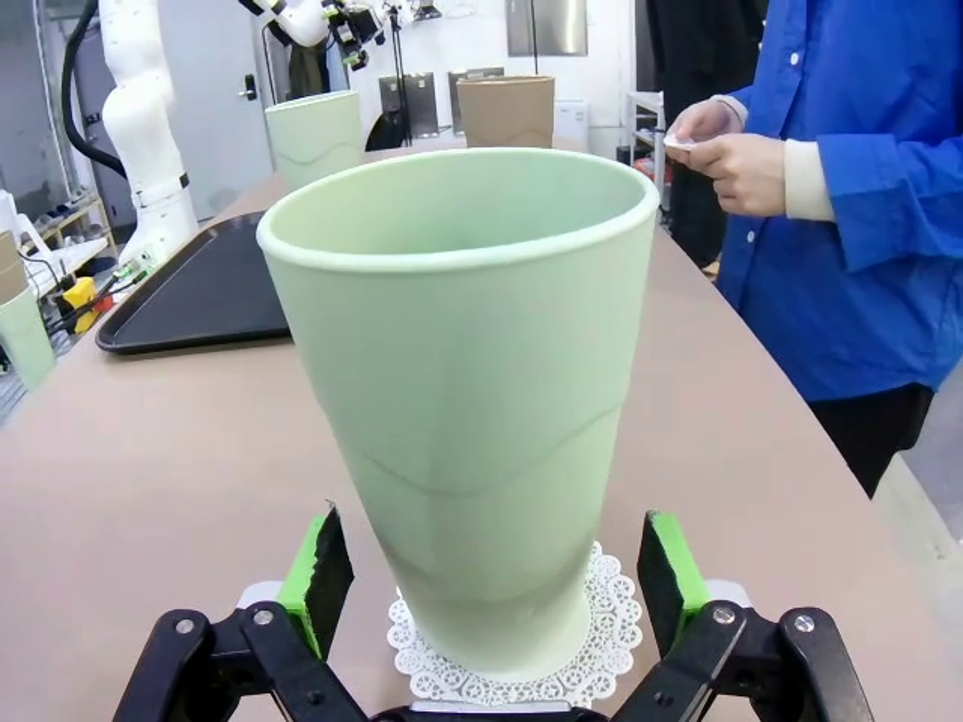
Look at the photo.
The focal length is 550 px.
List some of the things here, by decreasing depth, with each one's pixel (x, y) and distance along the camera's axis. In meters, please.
1. light green cup: [26, 343]; 0.591 m
2. black tray: [218, 289]; 0.486 m
3. light green cup: [312, 139]; 0.417 m
4. brown paper cup: [498, 110]; 0.414 m
5. white lace doily: [605, 655]; 0.180 m
6. light green cup: [464, 324]; 0.085 m

